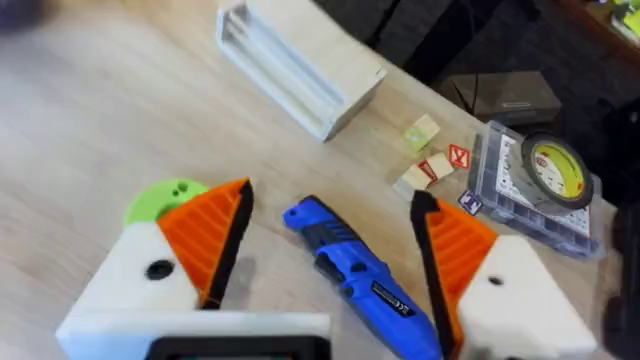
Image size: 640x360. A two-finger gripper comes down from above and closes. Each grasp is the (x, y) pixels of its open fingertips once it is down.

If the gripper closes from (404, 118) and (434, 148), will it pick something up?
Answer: Yes

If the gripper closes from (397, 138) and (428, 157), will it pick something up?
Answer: No

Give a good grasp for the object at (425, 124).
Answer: [[402, 125], [433, 145]]

